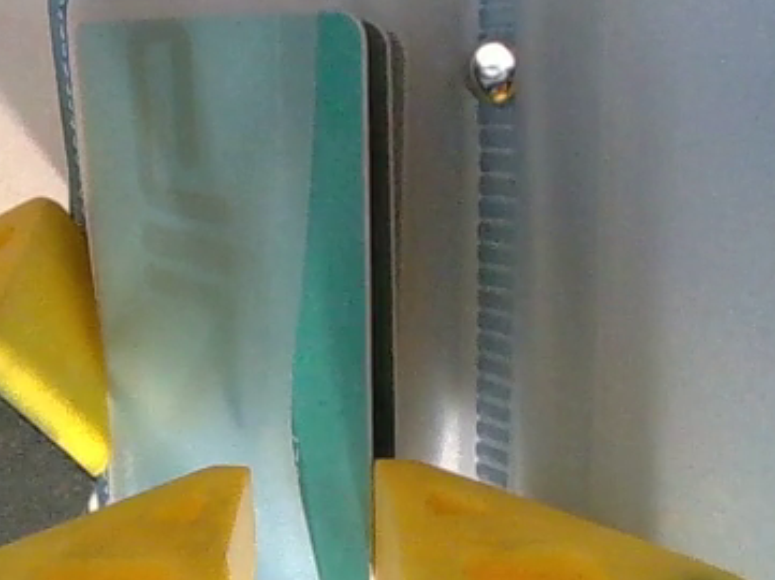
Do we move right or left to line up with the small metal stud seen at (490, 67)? Right.
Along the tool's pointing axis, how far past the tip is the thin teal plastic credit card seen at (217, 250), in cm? 2.7 centimetres.
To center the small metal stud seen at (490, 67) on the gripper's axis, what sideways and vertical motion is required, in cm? Right 1.9 centimetres, up 4.5 centimetres.
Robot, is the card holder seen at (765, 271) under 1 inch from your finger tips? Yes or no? No.
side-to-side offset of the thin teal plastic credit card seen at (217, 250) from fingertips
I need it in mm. Left 12 millimetres.
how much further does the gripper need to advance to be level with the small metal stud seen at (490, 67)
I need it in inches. 0.7 inches.
